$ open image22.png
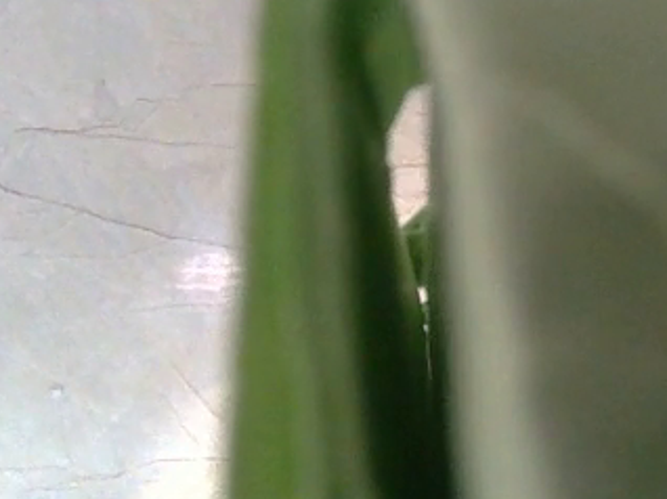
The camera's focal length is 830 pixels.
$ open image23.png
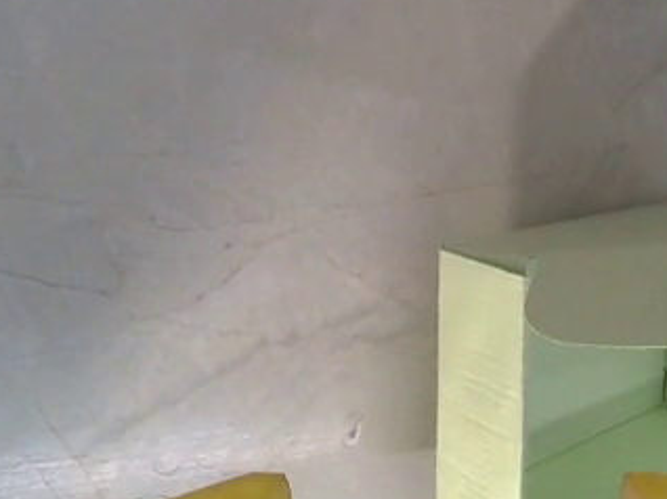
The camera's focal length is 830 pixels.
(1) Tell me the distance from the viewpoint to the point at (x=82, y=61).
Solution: 9.4 inches
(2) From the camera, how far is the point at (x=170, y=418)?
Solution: 10.8 inches
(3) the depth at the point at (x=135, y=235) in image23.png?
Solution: 10.1 inches
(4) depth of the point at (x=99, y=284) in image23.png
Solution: 10.0 inches
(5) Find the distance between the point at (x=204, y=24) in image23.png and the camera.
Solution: 9.8 inches
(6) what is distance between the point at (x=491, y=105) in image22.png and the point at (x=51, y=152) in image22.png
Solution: 4.0 inches
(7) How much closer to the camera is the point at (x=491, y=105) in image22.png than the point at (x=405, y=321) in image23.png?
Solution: 5.1 inches
